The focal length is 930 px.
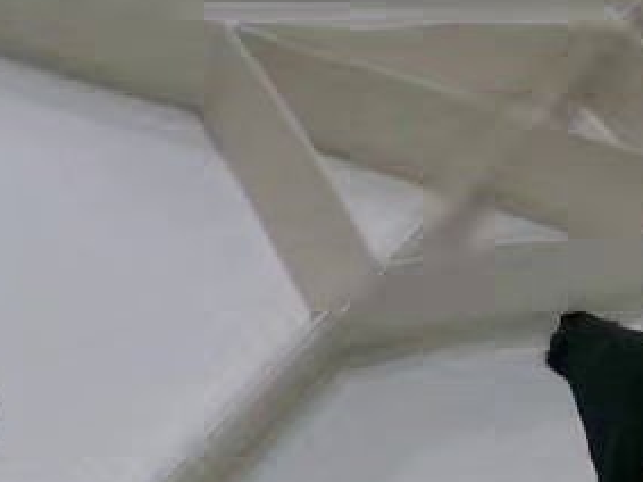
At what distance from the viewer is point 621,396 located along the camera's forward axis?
9.7 centimetres

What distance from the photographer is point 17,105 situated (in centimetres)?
25.2

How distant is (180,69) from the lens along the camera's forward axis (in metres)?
0.277

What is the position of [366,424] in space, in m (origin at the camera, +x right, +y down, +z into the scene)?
(0.010, 0.041, 0.211)

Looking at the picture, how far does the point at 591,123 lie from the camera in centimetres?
36.2

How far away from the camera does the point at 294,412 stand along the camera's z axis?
0.682 feet

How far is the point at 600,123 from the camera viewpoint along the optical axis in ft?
1.195

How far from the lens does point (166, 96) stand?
278mm

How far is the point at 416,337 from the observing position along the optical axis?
0.784 ft

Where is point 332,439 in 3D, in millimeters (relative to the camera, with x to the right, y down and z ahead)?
(2, 44, 205)

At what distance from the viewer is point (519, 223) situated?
30.0 centimetres
